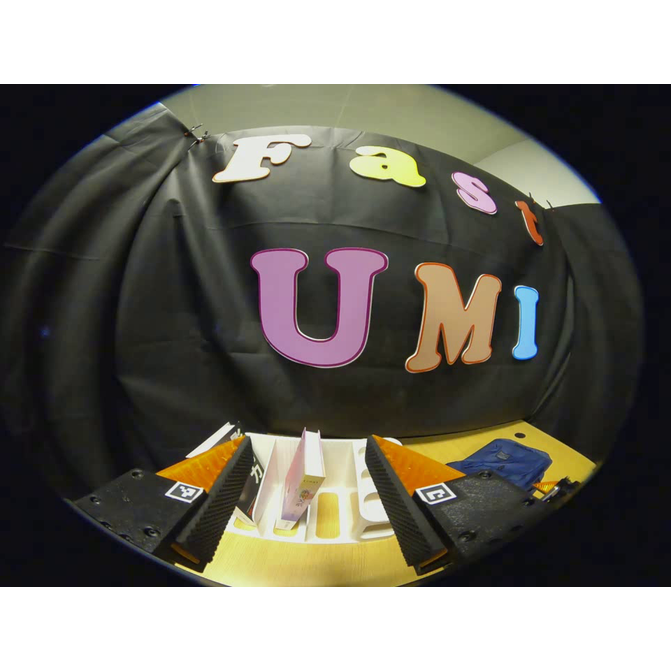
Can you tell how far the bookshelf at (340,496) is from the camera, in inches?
15.7
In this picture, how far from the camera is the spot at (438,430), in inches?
25.3
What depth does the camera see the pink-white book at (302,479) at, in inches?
9.5
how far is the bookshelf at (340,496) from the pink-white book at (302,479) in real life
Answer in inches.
10.7
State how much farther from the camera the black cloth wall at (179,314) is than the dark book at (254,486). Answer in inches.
5.3
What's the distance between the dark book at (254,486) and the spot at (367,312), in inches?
18.6
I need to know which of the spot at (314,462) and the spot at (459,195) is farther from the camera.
spot at (459,195)
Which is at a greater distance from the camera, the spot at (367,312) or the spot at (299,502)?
spot at (367,312)
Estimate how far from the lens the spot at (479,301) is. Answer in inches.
21.1
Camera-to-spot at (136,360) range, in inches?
15.0
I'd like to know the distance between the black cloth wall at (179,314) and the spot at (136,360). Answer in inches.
7.0
